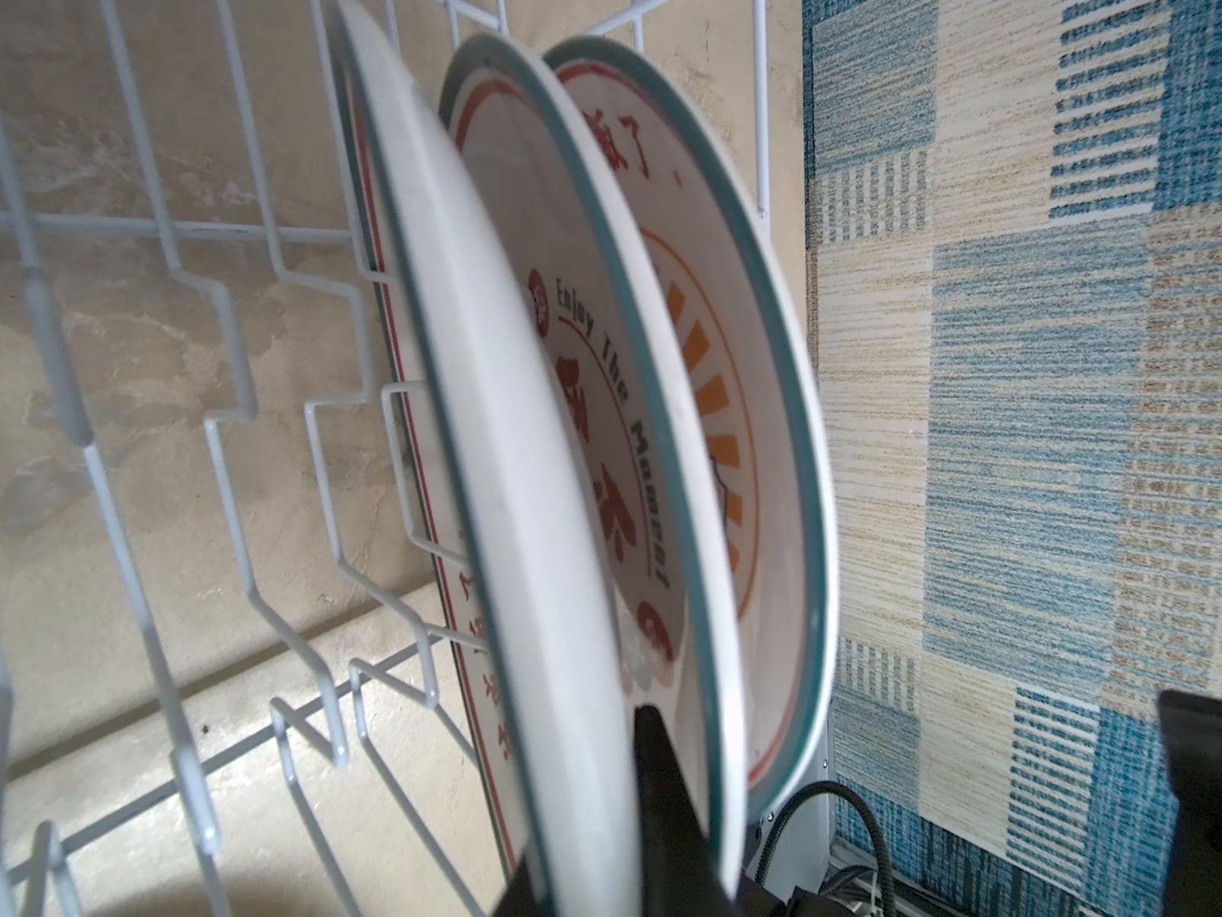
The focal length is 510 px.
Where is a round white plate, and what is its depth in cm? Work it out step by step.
Pixel: (731, 307)
Endpoints: (635, 52), (819, 732)
Span in the image = sqrt((819 - 635)^2 + (732 - 52)^2) = 704 px
Actual span ≈ 11.9 cm
Depth = focal length * actual span / span in the image = 510 * 11.9 / 704 = 8.6 cm
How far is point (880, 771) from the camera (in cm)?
63.7
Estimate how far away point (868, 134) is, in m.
0.50
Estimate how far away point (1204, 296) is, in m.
0.38
